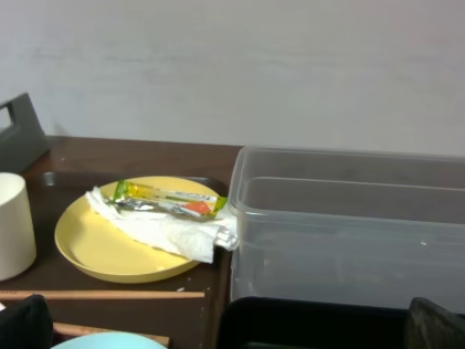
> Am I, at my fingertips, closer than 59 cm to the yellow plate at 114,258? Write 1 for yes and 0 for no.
1
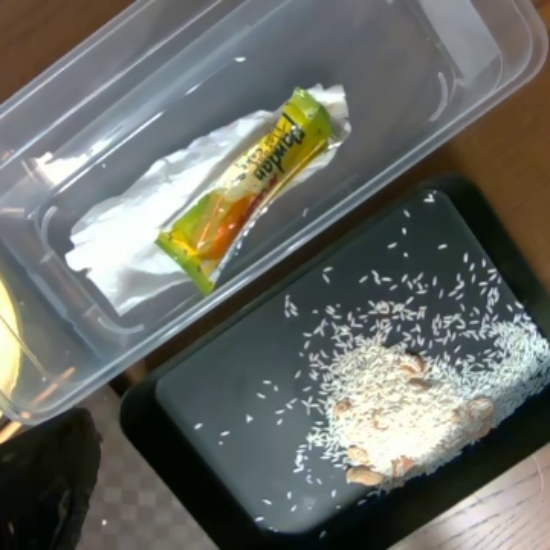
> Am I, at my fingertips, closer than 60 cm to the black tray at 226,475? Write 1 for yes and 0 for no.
1
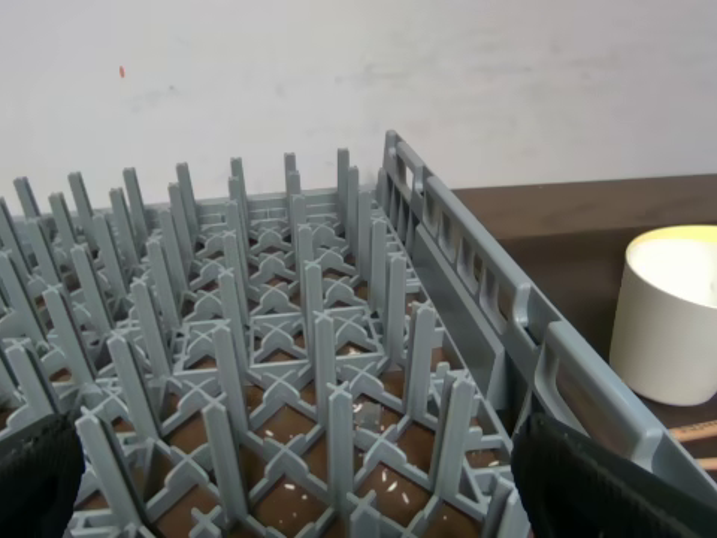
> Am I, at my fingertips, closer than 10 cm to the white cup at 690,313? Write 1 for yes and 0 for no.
0
